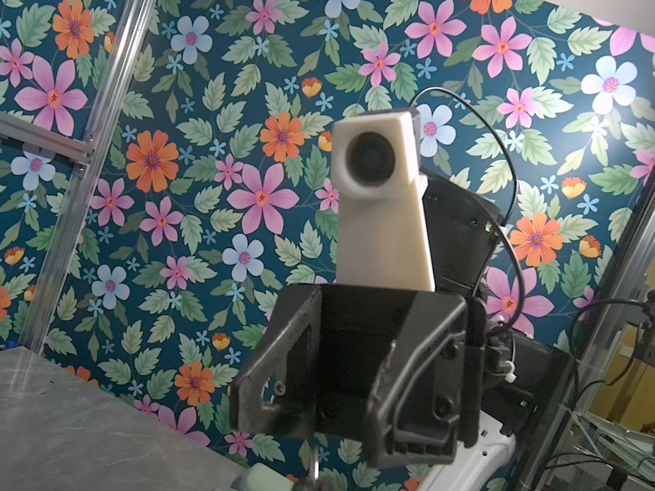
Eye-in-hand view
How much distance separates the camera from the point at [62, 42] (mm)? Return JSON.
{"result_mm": 686}
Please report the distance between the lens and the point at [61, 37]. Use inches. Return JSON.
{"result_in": 26.8}
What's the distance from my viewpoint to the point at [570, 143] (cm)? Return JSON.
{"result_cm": 69.5}
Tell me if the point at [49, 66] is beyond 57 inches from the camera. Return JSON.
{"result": false}
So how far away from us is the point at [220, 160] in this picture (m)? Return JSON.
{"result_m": 0.782}
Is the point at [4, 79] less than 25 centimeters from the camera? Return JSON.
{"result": false}
